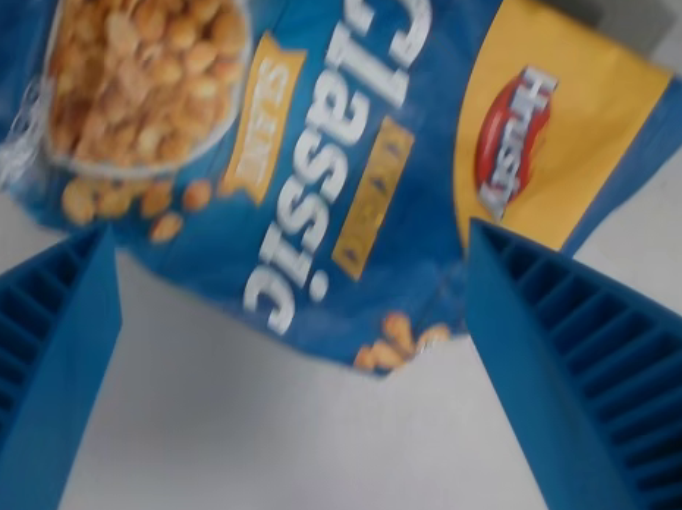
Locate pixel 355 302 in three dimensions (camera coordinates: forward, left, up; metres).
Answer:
(0.302, -0.005, -0.016)

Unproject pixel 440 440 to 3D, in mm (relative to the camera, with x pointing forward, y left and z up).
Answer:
(362, -40, -75)

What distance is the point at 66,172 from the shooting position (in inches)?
11.73

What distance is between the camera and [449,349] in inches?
13.56

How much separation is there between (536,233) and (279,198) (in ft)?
0.28

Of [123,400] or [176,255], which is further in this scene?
[123,400]

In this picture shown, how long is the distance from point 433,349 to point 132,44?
0.16 m

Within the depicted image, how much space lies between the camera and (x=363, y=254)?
0.976 feet

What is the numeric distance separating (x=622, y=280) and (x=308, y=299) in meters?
0.12

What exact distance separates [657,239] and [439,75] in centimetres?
11.1

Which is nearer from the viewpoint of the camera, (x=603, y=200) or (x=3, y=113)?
(x=3, y=113)

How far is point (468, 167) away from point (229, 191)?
0.08 m

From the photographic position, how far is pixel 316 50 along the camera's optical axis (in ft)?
0.91

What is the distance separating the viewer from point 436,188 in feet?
0.95

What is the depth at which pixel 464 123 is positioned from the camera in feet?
0.92

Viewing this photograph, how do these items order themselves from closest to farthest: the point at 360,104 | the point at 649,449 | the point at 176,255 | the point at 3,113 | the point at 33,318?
the point at 649,449 → the point at 33,318 → the point at 3,113 → the point at 360,104 → the point at 176,255

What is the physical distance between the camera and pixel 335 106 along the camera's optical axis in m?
0.28

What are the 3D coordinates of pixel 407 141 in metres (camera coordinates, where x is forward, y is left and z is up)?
(0.286, -0.021, 0.037)

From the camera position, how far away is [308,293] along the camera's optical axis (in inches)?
11.97

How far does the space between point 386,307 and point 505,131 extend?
7.0 cm

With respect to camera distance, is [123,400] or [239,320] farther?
[123,400]

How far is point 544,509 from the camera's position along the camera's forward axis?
38.2 centimetres

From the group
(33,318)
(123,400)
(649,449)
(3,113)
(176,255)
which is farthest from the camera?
(123,400)
